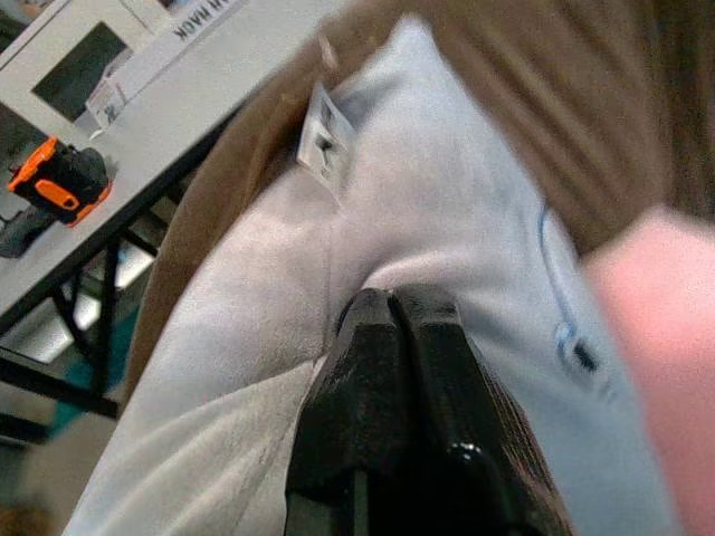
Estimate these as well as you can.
Given the spot at 508,393 and the spot at 533,329, the farther one from the lens is the spot at 533,329.
Seen from the camera, the spot at 174,404 lies at a depth of 3.8 inches.
The spot at 659,46 appears at a camera distance of 16.1 inches.
Of the spot at 387,268 and the spot at 670,123, the one with the larger depth is the spot at 670,123.
The camera's distance to the spot at 511,348 comes out to 4.3 inches.
The spot at 533,329 and the spot at 511,348 are 0.3 inches apart.
The direct distance between the spot at 174,404 and the spot at 387,268 works out to 2.2 inches.
Taking depth into account, the spot at 670,123 and the spot at 508,393 are 18.9 inches apart.
